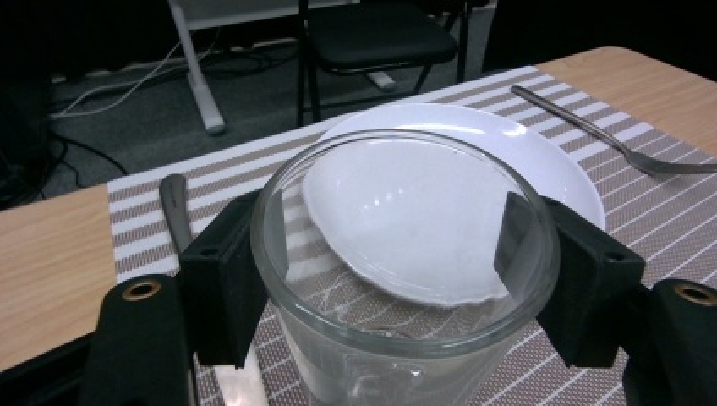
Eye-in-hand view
Query: What's the range from the camera to pixel <268, 51>?
Result: Somewhere near 1.861m.
Query: Distance, pixel <131, 359> to pixel <268, 51>?
Result: Looks like 2.020m.
Query: Which one is closer to the lens, pixel <61, 317> or pixel <577, 323>, in this image?
Result: Pixel <577, 323> sits closer.
Query: Judging from the image, how far is pixel <577, 323> from pixel <574, 244>?
Result: ~0.016m
Query: Depth comparison between pixel <574, 244> and pixel <131, 359>: which is farther?
Result: Pixel <574, 244> is the more distant one.
Query: Is pixel <399, 61> located more distant from the camera compared to pixel <26, 54>? (yes/no)
Result: no
Query: How far apart, point to point, are pixel <399, 61> and pixel <26, 54>?
Result: Around 1.542m, point to point.
